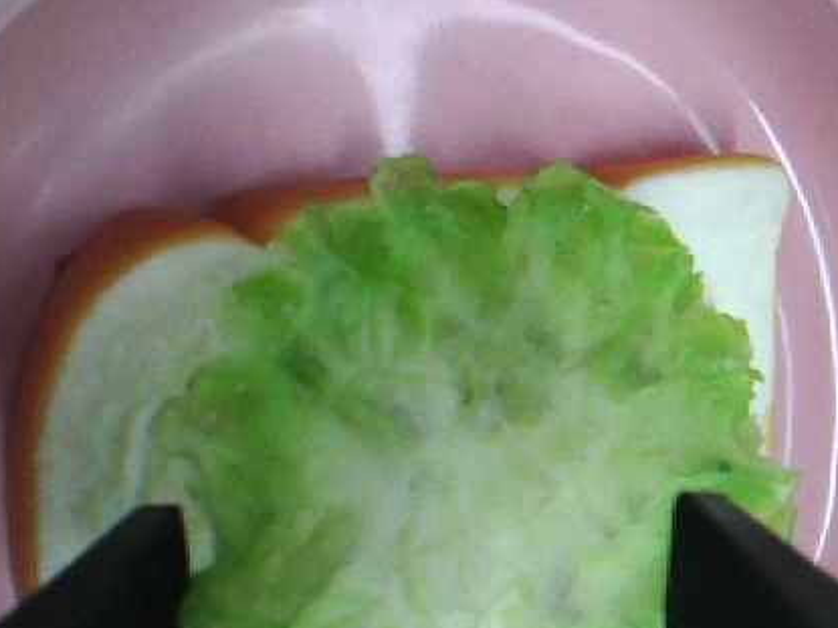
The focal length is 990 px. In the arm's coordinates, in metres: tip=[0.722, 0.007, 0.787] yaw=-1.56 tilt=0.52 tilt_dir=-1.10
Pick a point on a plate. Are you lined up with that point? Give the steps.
Plate: at (249, 27)
Spot straight below the gripper: (350, 513)
Error right in the picture ≈ -0.006 m
Error up in the picture ≈ 0.069 m
Picture right, in the arm's axes = (cos(yaw), sin(yaw)) = (cos(-1.56), sin(-1.56)) = (0.011, -1.000)
Picture up, in the arm's axes = (-sin(yaw), cos(yaw)) = (1.000, 0.011)
Move = error right · picture right + error up · picture up = -0.006 · (0.011, -1.000) + 0.069 · (1.000, 0.011) = (0.069, 0.007) m
Goal = tip + move = (0.722, 0.007) + (0.069, 0.007) = (0.791, 0.014) m
Length of the move = √(0.069² + 0.007²) = 0.069 m
Lined up (within 0.02 m)? 0.069 ≥ 0.02, so no
